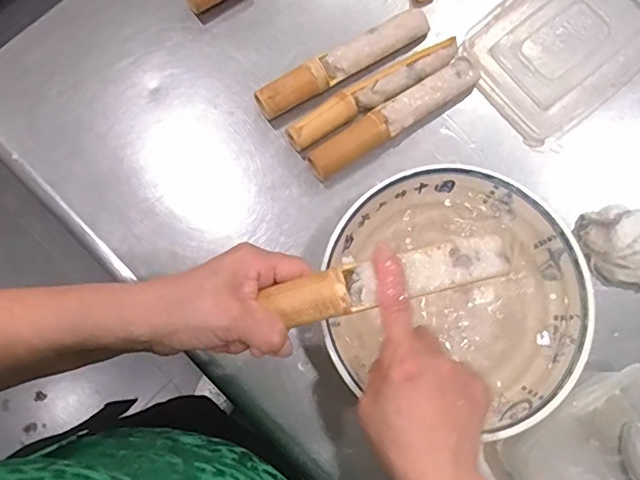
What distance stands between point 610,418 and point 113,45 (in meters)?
0.616

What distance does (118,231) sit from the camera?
52.6 centimetres

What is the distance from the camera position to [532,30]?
0.586 meters

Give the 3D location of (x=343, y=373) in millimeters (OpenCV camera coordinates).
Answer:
(18, 103, 411)

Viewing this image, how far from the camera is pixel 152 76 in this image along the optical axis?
0.558m

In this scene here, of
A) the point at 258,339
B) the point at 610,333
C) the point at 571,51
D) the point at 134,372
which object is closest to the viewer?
the point at 258,339

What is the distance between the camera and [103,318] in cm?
32.8

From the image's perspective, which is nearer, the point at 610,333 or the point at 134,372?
the point at 610,333

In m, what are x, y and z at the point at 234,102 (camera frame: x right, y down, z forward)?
(-0.088, -0.143, 0.555)

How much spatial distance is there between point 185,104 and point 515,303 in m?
0.378

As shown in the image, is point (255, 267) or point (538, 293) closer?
point (255, 267)

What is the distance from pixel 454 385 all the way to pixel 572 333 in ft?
0.514

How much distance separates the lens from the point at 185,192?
0.536m

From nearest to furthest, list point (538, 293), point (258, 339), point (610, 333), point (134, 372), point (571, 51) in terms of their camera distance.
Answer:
point (258, 339), point (538, 293), point (610, 333), point (571, 51), point (134, 372)

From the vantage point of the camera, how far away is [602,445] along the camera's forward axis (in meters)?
0.489

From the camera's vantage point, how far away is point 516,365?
0.450m

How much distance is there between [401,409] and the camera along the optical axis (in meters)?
0.329

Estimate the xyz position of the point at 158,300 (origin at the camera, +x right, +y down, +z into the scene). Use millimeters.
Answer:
(-100, 38, 335)

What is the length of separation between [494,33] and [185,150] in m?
0.356

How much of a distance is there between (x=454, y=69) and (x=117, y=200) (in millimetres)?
364

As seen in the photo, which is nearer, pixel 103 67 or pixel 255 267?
pixel 255 267

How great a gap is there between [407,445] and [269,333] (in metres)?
0.108

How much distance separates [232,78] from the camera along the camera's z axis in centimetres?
56.1
